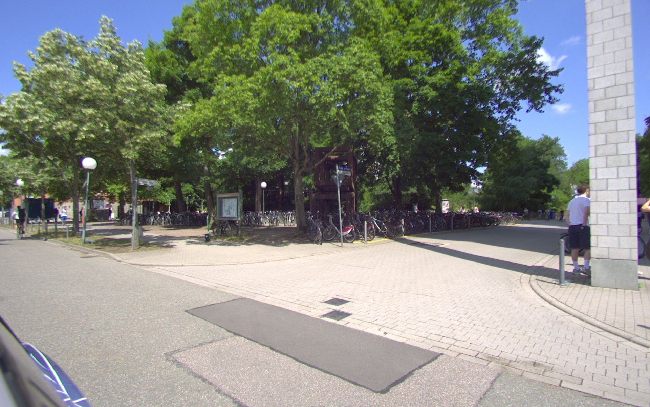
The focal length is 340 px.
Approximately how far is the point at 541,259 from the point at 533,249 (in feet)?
9.09

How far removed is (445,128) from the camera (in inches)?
724

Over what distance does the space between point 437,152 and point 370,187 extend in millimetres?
8967

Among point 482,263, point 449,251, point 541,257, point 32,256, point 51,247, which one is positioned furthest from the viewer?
point 51,247

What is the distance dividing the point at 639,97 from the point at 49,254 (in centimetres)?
1821

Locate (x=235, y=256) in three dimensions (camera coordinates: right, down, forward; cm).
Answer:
(-283, 178, 1137)

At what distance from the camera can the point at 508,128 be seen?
81.7ft

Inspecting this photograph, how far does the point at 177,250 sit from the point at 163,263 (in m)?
2.86

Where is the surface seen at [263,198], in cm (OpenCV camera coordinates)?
(-784, -49, 4670)

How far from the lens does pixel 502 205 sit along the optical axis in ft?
162

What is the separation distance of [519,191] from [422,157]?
1466 inches

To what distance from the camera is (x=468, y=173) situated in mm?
20300

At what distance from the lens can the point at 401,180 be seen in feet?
62.5

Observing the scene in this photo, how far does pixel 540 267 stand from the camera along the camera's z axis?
845 centimetres

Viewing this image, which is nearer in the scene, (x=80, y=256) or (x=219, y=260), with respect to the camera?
(x=219, y=260)

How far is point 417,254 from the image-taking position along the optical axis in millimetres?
10873

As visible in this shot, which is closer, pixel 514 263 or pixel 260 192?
pixel 514 263

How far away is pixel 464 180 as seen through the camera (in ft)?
63.4

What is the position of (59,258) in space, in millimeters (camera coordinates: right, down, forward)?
(-9244, 1937, 11979)

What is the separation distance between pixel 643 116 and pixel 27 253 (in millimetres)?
19282

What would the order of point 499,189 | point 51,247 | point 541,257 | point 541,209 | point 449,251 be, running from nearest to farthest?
point 541,257 → point 449,251 → point 51,247 → point 499,189 → point 541,209

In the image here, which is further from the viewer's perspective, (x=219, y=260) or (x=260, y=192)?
(x=260, y=192)

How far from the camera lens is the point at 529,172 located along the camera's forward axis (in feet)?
159
